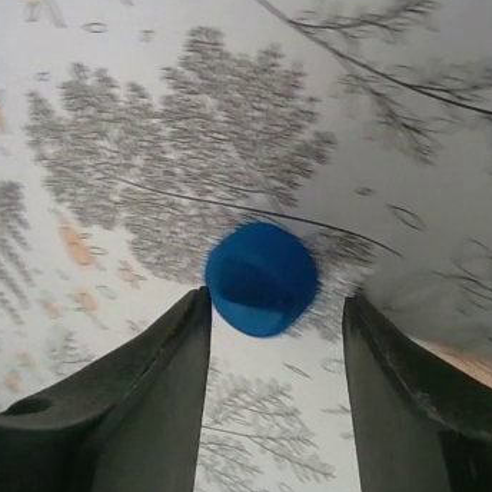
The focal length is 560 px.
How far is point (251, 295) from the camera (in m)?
0.144
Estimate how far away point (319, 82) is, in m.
0.125
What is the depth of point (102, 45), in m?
0.157
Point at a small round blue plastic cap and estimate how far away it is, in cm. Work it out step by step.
Position in the image: (259, 273)
Opposite edges: (222, 317), (299, 240)
Size in the image = sqrt((299 - 222)^2 + (317 - 240)^2) = 109 px
True size ≈ 2.9 cm
Distance = focal length * true size / size in the image = 560 * 2.9 / 109 = 14.9 cm
